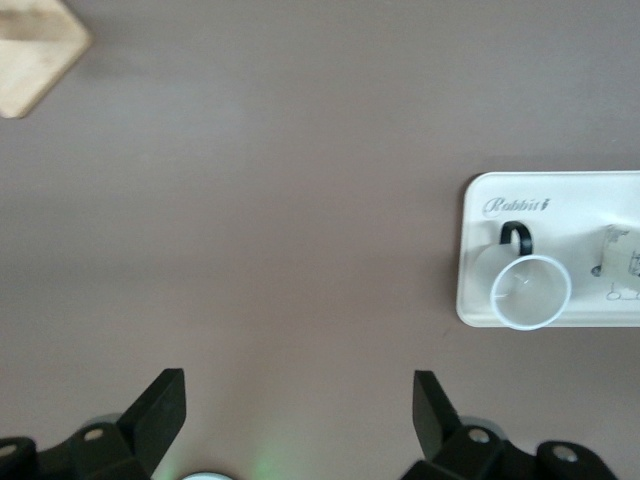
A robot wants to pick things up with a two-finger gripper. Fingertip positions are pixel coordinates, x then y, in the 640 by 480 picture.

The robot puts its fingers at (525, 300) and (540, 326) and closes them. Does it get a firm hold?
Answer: Yes

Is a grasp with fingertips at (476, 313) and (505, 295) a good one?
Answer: Yes

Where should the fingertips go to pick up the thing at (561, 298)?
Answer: [[475, 308], [502, 295]]

